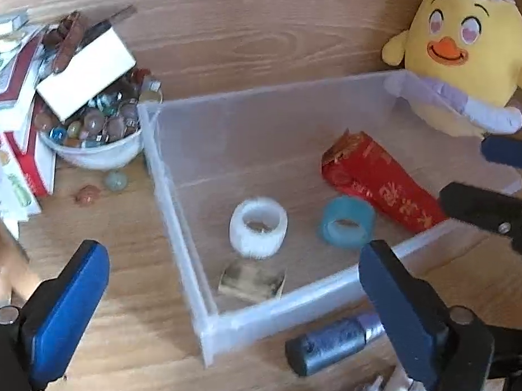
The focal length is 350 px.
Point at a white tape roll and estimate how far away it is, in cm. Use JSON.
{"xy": [261, 240], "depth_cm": 21.1}
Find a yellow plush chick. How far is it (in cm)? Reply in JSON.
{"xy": [466, 38], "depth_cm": 27.2}
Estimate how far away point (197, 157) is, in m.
0.28
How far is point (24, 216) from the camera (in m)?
0.23
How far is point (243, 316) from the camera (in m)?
0.13
